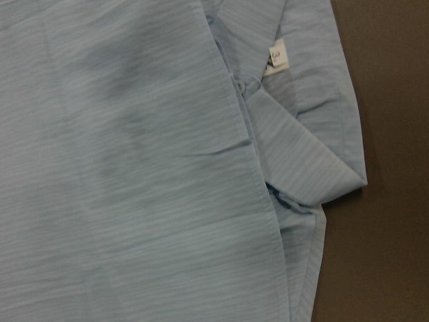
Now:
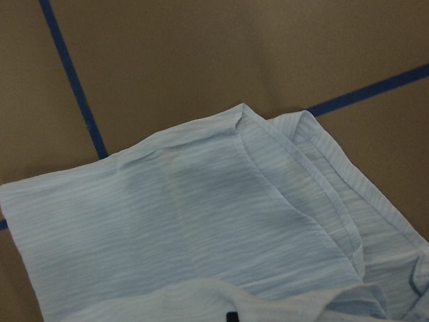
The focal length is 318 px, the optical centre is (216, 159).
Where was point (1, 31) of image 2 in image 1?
out of view
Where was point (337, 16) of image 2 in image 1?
out of view
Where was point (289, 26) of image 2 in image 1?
out of view
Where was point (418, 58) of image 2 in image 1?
out of view
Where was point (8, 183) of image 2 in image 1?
out of view
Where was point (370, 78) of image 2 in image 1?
out of view
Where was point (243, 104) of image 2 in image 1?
out of view
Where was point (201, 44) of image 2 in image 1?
out of view
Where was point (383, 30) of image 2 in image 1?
out of view
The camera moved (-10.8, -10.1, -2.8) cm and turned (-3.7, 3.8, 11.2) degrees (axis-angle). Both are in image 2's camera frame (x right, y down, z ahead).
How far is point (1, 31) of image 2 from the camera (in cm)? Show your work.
Same point in image 1: out of view, so can't triangulate
Depth by eye ≈ 31.5 cm
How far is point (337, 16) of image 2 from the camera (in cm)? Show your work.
Same point in image 1: out of view, so can't triangulate
Depth by eye ≈ 26.7 cm
